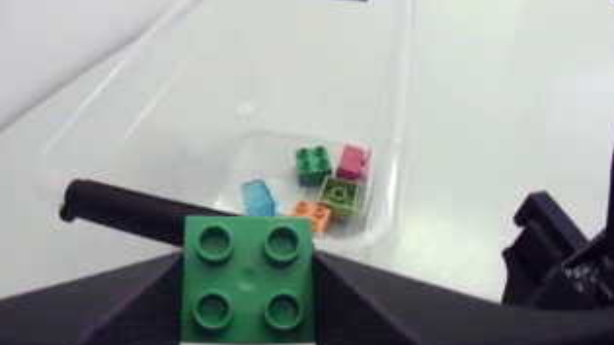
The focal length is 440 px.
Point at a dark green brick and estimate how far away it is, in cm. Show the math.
Position in the image: (250, 275)
Endpoints: (246, 217), (246, 344)
Size in the image = 344 - 217 = 127 px
Physical size ≈ 3.0 cm
Depth = focal length · physical size / size in the image = 440 · 3.0 / 127 = 10.4 cm
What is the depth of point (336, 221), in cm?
37.6
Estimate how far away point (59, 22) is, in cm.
58.0
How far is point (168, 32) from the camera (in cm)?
33.0
